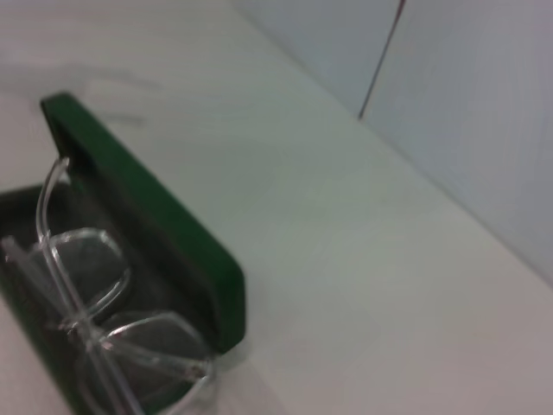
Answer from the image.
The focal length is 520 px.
distance from camera to the spot at pixel <142, 172> (cm): 25.5
range delta the spot at pixel <273, 163> minus the case near <165, 234> (cm): 21.9
distance from camera to the spot at pixel <307, 222> (cm): 40.0
which farther the spot at pixel <534, 184> or the spot at pixel <327, 370>: spot at pixel <534, 184>
the spot at pixel <493, 384> camera depth (cm): 32.9
